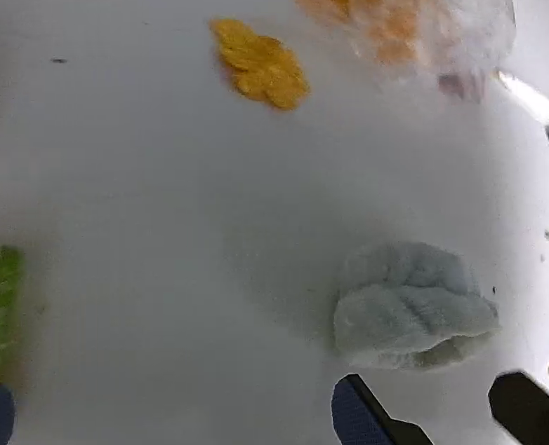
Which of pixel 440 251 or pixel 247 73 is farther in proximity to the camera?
pixel 247 73

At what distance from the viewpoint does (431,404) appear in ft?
0.713

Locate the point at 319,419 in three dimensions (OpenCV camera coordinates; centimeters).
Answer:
(2.5, 9.1, 18.9)

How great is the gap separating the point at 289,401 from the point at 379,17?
21.3cm

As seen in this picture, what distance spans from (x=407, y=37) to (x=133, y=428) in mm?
253

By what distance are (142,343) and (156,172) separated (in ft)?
0.245

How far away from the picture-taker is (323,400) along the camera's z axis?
7.55 inches

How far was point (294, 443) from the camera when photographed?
0.596ft

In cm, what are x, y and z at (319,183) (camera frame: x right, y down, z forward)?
(2.3, -2.0, 21.7)

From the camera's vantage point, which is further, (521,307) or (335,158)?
(521,307)

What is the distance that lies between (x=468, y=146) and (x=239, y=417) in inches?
8.86

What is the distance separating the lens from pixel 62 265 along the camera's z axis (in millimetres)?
160

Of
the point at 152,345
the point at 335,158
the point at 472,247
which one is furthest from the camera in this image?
the point at 472,247

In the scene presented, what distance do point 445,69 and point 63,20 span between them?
228mm

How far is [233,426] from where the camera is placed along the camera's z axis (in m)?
0.173

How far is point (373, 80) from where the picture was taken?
0.251 meters

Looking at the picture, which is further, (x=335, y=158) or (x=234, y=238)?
(x=335, y=158)

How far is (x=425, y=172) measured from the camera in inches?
9.83

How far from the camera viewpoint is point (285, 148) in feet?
0.701

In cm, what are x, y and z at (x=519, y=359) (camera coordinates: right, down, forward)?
(17.7, 8.6, 25.7)

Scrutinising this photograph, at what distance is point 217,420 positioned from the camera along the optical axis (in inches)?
6.72

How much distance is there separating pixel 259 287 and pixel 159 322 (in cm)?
4.7

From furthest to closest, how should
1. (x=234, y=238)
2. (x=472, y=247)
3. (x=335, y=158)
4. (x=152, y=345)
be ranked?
(x=472, y=247)
(x=335, y=158)
(x=234, y=238)
(x=152, y=345)
